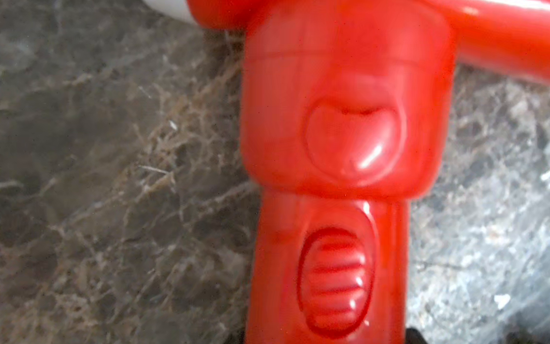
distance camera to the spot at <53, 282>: 4.2 in.
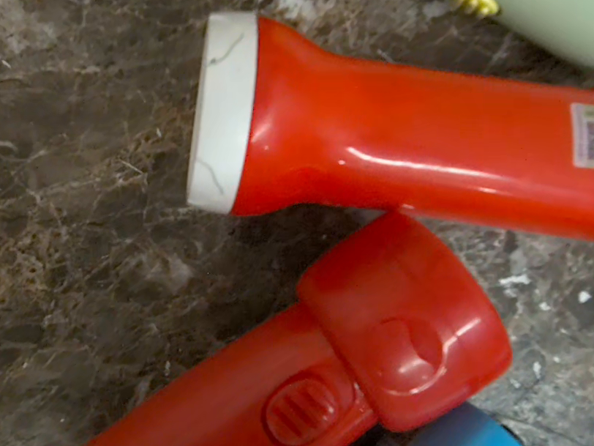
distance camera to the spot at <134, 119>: 5.9 in.
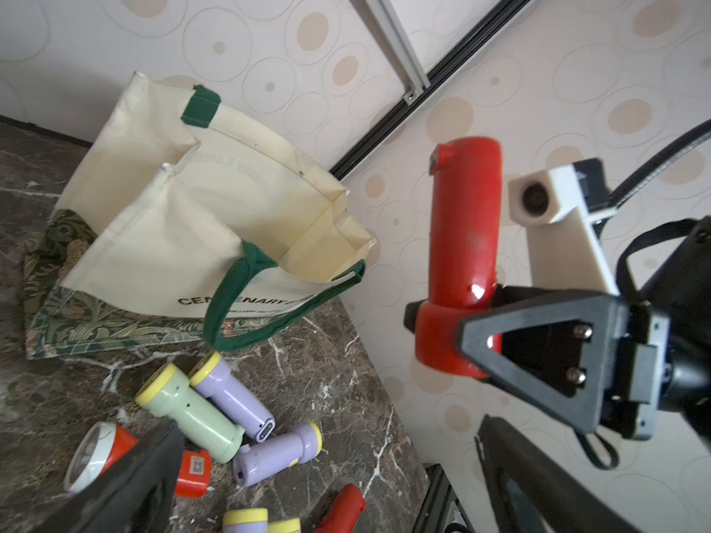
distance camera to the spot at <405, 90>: 28.7 in.
